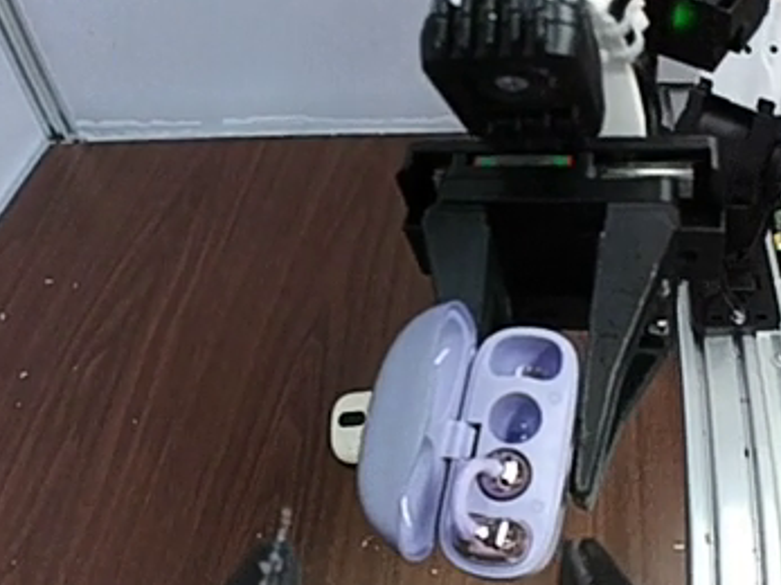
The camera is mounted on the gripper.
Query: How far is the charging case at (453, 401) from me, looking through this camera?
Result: I'd say 17.9 cm.
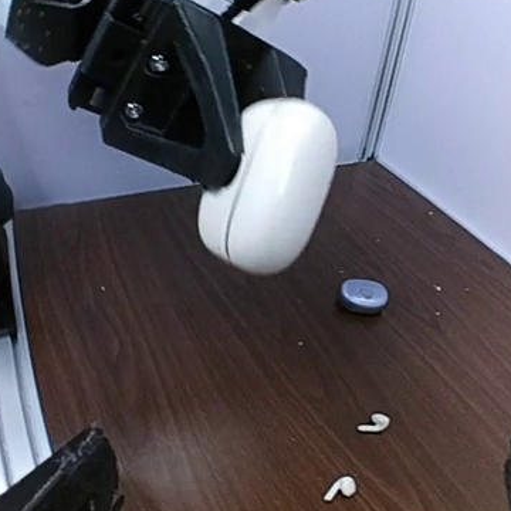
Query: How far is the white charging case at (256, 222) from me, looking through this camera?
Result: I'd say 13.1 cm.
